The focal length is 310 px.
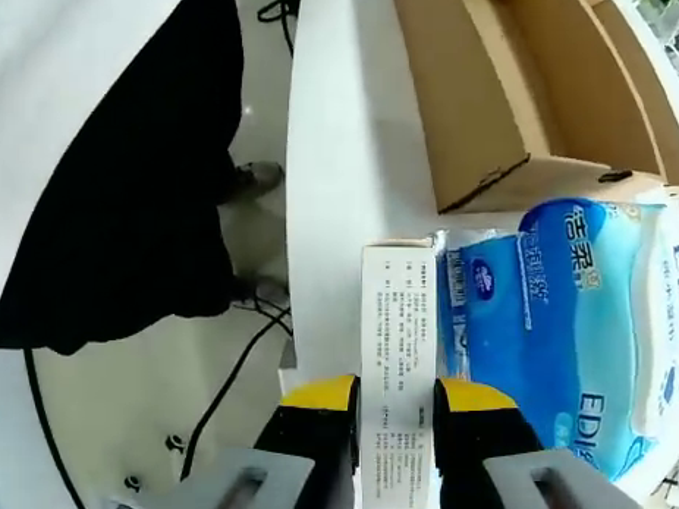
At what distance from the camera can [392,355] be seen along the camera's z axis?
107 mm

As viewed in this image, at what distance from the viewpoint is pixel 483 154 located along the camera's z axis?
0.133 meters

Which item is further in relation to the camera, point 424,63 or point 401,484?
point 424,63

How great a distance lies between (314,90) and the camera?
191 mm

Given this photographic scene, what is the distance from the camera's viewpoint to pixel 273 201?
2.942 ft

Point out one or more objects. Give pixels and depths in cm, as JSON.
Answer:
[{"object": "blue tissue pack", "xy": [562, 338], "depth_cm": 9.7}]

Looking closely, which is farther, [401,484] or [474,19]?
[474,19]

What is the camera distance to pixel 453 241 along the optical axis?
18.6 centimetres

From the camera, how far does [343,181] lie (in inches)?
7.26

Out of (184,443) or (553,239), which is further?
(184,443)

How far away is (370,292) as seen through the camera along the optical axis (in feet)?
0.373

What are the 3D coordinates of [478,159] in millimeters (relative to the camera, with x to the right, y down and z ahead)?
(69, -48, 138)

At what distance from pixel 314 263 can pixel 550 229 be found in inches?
4.83

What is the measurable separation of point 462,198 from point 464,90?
6.1 cm

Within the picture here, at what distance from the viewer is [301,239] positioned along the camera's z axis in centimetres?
17.7

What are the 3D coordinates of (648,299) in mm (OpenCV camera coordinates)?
(104, 18, 65)

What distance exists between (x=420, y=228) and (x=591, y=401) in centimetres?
13.9

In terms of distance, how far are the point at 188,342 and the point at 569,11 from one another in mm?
1086
